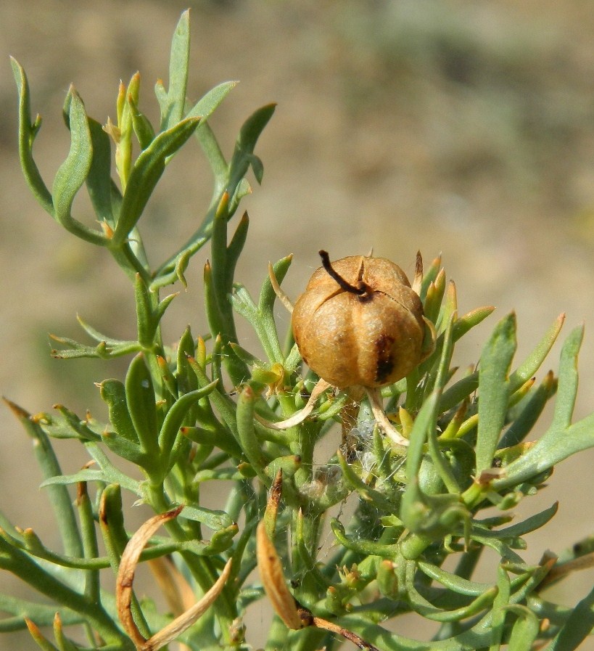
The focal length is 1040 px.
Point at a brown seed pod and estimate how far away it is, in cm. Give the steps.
Pixel: (359, 322)
Edge pixels: (320, 251), (397, 379)
Span in pixels = sqrt((397 - 320)**2 + (379 - 251)**2) = 149 px
Physical span ~ 1.0 cm
Distance from the camera = focal length * physical span / span in pixels = 1040 * 1.0 / 149 = 7.0 cm
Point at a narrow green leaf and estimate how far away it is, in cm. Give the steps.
Pixel: (495, 388)
Edge pixels: (477, 474), (505, 317)
Span in pixels = sqrt((505 - 477)**2 + (474 - 317)**2) = 159 px
Physical span ~ 1.1 cm
Distance from the camera = focal length * physical span / span in pixels = 1040 * 1.1 / 159 = 7.2 cm
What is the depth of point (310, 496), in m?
0.078
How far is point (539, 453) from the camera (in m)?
0.071
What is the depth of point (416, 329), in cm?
7.0
